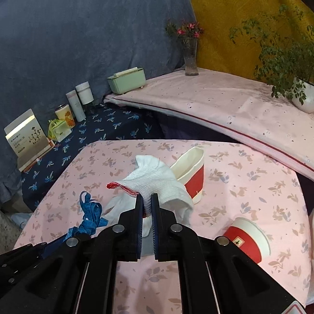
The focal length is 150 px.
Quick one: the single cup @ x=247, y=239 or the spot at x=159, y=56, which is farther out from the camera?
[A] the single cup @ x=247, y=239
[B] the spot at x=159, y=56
B
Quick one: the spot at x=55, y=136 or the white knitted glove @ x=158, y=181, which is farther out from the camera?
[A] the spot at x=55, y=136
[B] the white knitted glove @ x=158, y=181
A
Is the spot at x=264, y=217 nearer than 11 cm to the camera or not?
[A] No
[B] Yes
A
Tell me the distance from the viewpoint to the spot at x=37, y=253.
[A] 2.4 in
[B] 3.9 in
B
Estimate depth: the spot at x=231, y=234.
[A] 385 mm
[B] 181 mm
B
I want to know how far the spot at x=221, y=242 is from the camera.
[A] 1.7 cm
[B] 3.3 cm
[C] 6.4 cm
C
